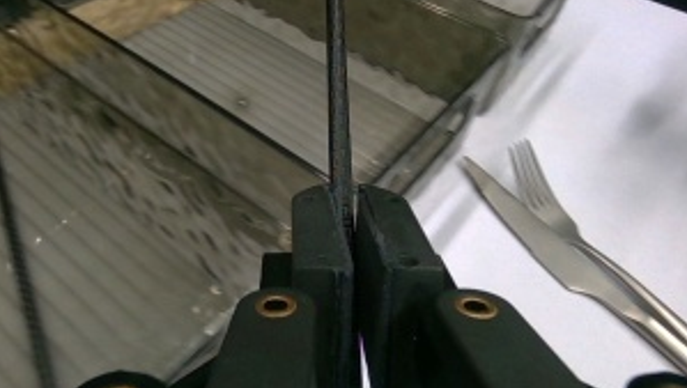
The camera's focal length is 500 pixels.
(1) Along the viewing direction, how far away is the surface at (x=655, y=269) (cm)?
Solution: approx. 29.2cm
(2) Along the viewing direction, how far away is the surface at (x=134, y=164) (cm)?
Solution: approx. 22.0cm
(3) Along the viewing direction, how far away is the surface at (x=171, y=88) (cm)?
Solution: approx. 22.1cm
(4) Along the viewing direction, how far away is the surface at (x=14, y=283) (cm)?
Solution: approx. 22.0cm
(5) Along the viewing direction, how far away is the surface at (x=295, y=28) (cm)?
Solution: approx. 36.9cm
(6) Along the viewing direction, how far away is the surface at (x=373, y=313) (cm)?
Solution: approx. 8.1cm
